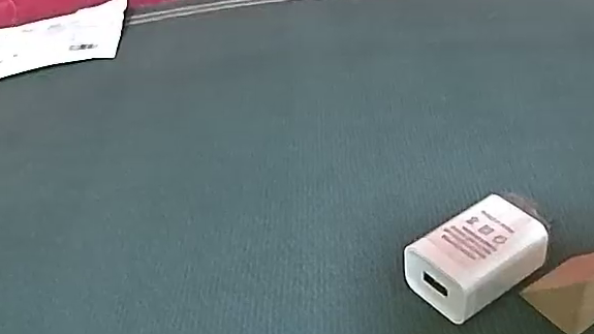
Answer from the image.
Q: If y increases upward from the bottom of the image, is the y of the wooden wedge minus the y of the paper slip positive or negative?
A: negative
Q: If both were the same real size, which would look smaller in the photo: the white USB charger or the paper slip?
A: the paper slip
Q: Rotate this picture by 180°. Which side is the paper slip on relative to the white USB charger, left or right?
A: right
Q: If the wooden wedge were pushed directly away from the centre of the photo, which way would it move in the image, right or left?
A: right
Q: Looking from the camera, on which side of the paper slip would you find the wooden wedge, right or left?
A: right
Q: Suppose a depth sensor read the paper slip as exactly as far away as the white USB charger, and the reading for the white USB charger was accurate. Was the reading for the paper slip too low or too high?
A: too low
